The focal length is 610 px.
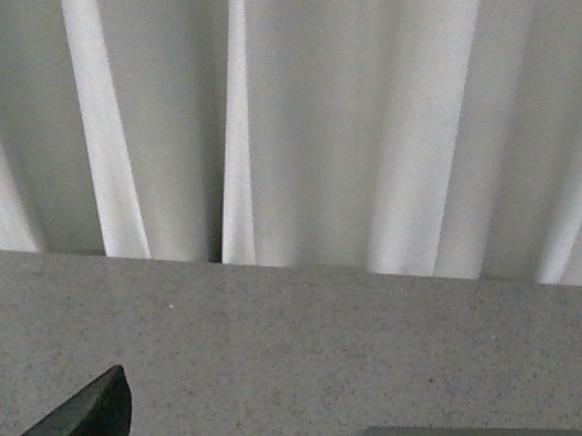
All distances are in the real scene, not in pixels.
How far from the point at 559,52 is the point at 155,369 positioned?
451 mm

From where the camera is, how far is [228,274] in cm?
64.6

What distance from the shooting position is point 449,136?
1.823ft

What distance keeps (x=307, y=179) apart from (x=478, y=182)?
0.168 m

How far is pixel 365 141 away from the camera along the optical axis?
0.625 meters

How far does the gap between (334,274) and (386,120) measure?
0.558 feet

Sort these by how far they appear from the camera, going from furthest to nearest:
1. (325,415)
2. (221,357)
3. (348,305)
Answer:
(348,305)
(221,357)
(325,415)

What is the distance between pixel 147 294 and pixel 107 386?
1.757 ft

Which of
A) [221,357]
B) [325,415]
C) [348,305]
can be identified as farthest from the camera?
[348,305]

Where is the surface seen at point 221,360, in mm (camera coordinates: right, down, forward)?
(-60, 124, 526)

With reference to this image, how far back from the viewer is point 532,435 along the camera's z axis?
0.441m

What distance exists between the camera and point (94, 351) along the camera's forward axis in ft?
1.756

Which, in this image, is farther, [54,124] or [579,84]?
[54,124]

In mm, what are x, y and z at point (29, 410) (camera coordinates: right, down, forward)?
(-202, 150, 472)

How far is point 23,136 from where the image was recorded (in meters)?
0.636

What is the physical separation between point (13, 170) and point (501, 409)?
0.521 metres

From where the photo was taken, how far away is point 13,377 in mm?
505

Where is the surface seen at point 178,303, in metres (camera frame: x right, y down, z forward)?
(-0.109, 0.084, 0.598)

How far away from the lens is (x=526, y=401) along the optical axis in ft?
1.593

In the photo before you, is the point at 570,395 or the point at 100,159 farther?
the point at 100,159

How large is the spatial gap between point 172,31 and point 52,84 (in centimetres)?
14.3

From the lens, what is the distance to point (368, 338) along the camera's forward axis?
55.4 cm

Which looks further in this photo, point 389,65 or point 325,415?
point 389,65
